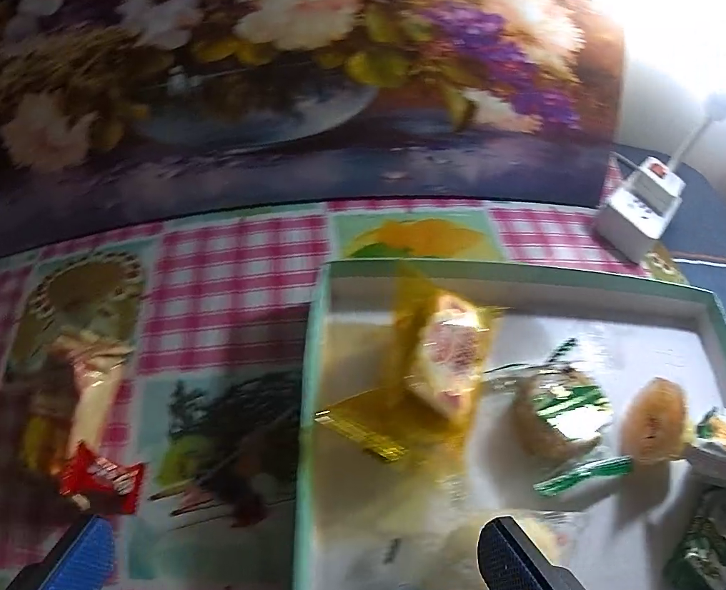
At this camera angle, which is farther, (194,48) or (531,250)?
(531,250)

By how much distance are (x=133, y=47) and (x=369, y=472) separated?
11.96 inches

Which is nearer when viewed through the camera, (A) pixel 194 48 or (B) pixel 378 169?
(A) pixel 194 48

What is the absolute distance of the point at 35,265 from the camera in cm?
29.6

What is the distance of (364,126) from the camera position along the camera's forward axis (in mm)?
295

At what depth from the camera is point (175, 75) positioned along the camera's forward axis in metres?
0.254

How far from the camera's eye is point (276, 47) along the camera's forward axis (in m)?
0.254

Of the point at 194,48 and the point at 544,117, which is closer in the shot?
the point at 194,48

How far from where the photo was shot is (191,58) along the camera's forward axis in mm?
249

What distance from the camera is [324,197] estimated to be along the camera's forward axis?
32.5 cm

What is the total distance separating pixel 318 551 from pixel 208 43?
0.306 meters

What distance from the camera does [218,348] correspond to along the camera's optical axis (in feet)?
0.808

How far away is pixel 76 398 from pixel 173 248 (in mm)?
140

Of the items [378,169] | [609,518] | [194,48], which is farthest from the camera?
[378,169]

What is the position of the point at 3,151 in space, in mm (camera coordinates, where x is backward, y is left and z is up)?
(-253, 274, 136)

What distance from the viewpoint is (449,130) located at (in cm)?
30.0

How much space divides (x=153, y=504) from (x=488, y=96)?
33.5 cm

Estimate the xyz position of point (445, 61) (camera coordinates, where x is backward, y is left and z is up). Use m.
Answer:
(-0.269, -0.061, 0.163)

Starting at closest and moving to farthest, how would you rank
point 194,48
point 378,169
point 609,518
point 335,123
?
1. point 609,518
2. point 194,48
3. point 335,123
4. point 378,169

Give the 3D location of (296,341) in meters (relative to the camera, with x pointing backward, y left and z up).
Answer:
(-0.250, 0.038, -0.027)

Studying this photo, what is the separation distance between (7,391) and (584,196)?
1.536 feet

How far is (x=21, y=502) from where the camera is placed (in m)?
0.178

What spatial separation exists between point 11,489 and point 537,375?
31.4cm
